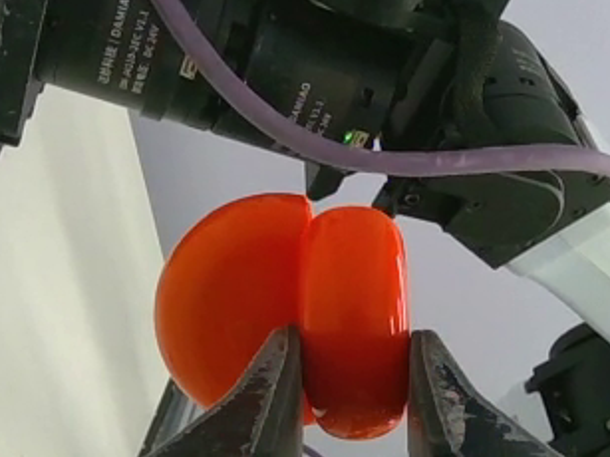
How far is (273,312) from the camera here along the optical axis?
15.1cm

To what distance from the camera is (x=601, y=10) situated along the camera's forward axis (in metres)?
0.750

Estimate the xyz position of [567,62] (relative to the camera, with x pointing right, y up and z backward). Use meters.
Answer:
(0.265, 0.168, -0.765)

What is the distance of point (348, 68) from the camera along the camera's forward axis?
23.9 cm

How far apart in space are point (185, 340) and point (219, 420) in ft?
0.189

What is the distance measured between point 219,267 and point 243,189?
0.665 meters

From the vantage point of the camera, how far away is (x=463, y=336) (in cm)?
85.1

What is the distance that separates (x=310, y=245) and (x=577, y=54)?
27.71 inches

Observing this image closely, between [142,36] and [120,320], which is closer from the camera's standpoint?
[142,36]

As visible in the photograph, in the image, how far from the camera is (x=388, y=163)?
23.4cm

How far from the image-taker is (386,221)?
0.144 metres

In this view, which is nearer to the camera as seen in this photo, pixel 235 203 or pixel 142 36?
pixel 235 203

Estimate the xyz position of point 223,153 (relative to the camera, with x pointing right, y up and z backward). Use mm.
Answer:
(-81, 76, -802)

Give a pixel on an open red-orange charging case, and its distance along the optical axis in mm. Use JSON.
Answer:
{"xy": [299, 312], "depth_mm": 138}

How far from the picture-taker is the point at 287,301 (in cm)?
15.0

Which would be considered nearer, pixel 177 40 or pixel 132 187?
pixel 177 40

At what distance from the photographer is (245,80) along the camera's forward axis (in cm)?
23.6

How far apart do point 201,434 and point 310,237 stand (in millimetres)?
54
